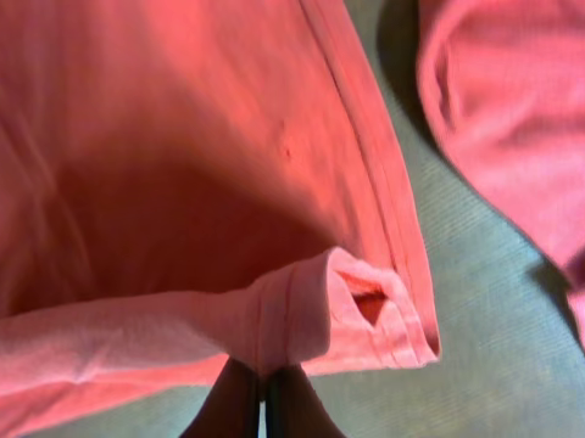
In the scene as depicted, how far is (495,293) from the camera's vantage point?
7.09 inches

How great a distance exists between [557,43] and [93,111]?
0.619 ft

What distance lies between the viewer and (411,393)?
0.658 feet

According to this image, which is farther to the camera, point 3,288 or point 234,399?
point 3,288

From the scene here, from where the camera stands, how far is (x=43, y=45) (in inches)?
6.70

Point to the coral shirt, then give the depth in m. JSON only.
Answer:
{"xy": [557, 110], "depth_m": 0.153}

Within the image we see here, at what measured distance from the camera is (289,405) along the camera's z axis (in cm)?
6.3

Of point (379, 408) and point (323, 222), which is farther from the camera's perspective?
point (379, 408)

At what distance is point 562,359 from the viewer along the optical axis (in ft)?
0.61

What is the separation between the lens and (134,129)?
17.9 centimetres

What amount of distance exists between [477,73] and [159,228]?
151mm

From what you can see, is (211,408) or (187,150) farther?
(187,150)

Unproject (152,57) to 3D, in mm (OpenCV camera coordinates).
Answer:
(-61, -70, 167)

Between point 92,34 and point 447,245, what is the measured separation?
181mm

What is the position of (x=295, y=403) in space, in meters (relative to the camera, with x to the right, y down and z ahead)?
(0.000, 0.030, 0.064)

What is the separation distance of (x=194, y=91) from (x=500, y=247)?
147 millimetres

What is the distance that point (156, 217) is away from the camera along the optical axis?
0.19 m

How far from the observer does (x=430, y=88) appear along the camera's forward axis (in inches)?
5.81
